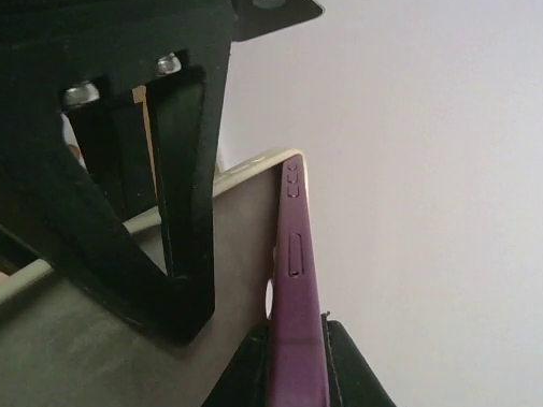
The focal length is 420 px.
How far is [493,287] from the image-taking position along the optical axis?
42.9cm

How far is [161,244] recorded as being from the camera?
103 mm

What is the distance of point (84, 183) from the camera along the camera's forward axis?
0.07 meters

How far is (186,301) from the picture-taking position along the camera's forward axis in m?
0.10

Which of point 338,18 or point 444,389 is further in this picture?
point 338,18

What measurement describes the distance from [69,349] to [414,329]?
45.4 cm

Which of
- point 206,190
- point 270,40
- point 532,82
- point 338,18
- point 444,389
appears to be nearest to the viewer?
point 206,190

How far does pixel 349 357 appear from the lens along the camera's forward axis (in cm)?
7.2

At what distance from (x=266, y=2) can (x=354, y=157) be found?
39.2 centimetres

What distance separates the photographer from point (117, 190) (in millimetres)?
107

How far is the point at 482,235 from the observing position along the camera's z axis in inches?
17.08

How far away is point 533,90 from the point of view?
0.41 meters

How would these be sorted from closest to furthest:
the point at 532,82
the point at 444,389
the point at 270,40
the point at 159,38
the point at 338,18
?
the point at 159,38
the point at 532,82
the point at 444,389
the point at 338,18
the point at 270,40

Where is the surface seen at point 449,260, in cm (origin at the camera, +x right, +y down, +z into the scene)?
(19.6, 6.2, 45.1)

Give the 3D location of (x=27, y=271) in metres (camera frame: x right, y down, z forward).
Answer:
(-0.043, 0.012, 0.076)

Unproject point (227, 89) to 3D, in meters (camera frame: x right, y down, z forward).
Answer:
(-0.062, -0.161, 0.599)

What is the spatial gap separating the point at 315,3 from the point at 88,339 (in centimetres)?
11.1

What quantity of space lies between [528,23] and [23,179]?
0.49m

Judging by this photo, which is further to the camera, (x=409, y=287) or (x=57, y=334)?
(x=409, y=287)

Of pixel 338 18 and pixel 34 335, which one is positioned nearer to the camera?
pixel 34 335

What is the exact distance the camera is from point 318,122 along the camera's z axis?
52.9 cm

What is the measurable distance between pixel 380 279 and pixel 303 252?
417mm

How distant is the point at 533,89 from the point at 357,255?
25.9cm
